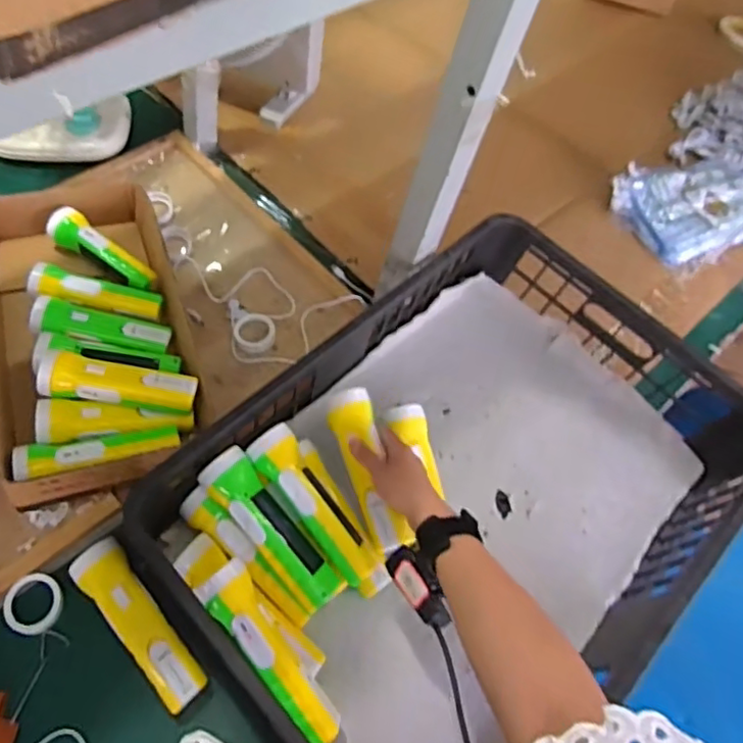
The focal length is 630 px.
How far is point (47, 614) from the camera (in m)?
0.619
